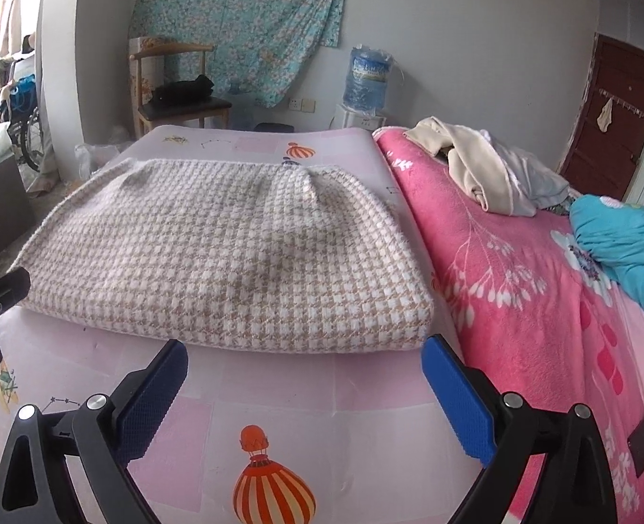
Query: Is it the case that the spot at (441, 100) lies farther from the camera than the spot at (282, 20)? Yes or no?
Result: Yes.
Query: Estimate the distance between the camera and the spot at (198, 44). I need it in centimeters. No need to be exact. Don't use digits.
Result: One hundred six centimetres.
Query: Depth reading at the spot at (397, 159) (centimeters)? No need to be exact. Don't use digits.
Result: Fifty-eight centimetres.
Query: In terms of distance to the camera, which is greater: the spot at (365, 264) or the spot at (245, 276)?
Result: The spot at (365, 264).
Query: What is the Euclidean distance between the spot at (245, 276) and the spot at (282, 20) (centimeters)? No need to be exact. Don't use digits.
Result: One hundred seventy-seven centimetres.
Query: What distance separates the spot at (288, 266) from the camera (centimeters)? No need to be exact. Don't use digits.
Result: Twenty-six centimetres.
